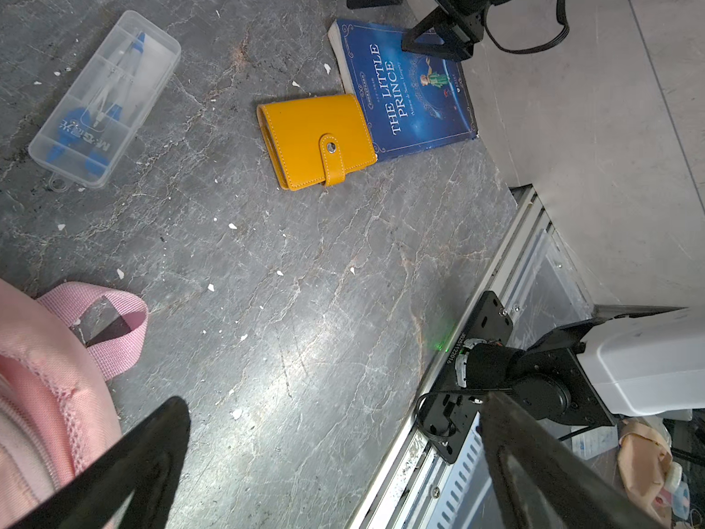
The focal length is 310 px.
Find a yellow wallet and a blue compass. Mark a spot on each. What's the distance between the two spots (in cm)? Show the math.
Yellow wallet: pixel (316, 139), depth ≈ 29.2 cm
Blue compass: pixel (104, 100), depth ≈ 21.0 cm
Difference across the image ≈ 14.1 cm
Depth difference = 29.2 - 21.0 = 8.2 cm
Total distance = sqrt(difference across the image^2 + depth difference^2) = sqrt(14.1^2 + 8.2^2) = 16.3 cm
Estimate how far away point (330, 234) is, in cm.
31.0
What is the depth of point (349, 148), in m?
0.31
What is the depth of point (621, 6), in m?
0.34
